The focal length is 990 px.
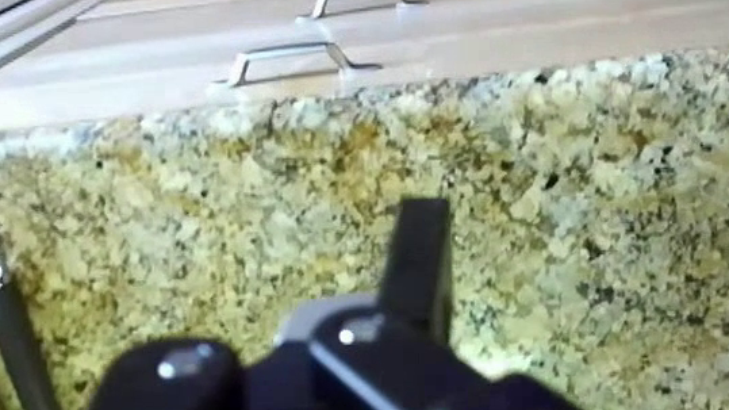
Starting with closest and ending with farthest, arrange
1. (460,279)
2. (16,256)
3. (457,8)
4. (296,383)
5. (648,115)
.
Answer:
(296,383), (648,115), (460,279), (16,256), (457,8)

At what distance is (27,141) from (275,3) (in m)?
0.416

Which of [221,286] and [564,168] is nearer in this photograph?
[564,168]

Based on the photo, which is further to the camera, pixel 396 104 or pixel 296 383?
pixel 396 104

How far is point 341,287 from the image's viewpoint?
0.679 meters

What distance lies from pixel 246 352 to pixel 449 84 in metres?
0.238

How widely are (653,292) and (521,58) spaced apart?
179 mm

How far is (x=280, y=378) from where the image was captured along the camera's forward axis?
0.393ft

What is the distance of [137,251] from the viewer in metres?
0.699

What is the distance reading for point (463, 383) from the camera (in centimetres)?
10.4

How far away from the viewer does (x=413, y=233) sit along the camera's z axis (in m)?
0.149

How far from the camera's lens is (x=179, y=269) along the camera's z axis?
69.7 centimetres

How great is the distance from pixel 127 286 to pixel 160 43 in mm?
335

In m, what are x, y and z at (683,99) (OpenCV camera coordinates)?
(0.194, -0.064, 0.583)

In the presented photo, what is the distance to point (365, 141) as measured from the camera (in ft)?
2.088

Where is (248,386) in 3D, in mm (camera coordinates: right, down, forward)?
(-13, 21, 118)

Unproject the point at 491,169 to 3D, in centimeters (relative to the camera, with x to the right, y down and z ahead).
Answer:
(8.1, -2.2, 62.7)

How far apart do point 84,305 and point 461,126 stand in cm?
29.1

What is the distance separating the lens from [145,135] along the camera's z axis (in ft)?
2.201

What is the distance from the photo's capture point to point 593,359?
66.6cm

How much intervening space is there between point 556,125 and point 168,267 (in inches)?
10.95

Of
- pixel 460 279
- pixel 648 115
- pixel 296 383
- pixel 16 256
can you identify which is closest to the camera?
pixel 296 383
